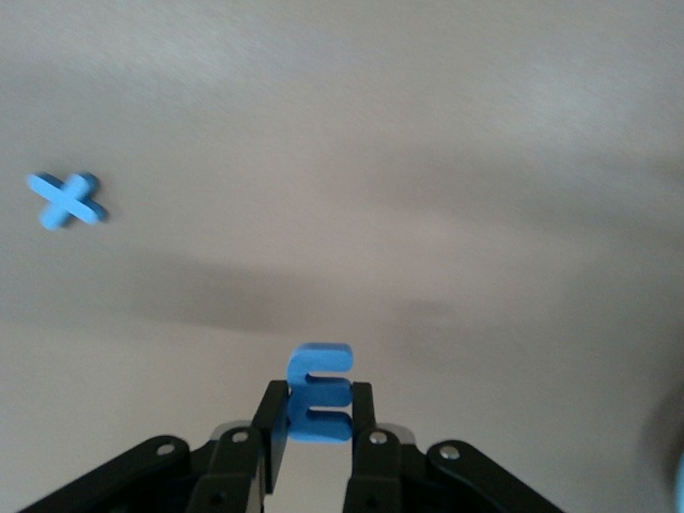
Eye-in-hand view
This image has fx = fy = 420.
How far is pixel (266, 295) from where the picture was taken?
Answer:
Pixel (266, 295) sits about 23.6 cm away.
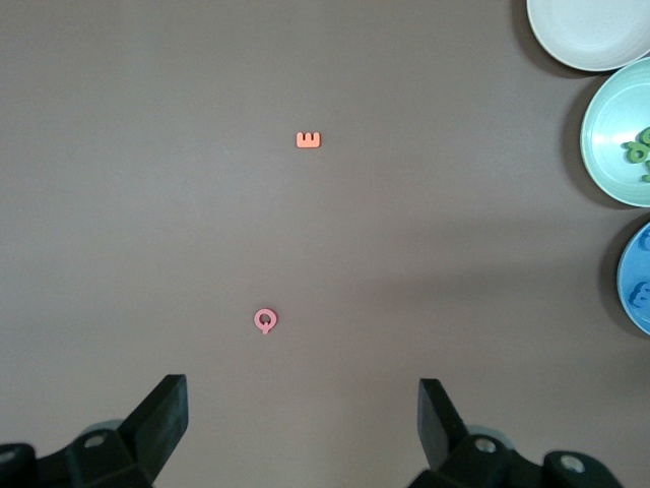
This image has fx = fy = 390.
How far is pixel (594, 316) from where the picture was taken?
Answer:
Pixel (594, 316) sits about 58.5 cm away.
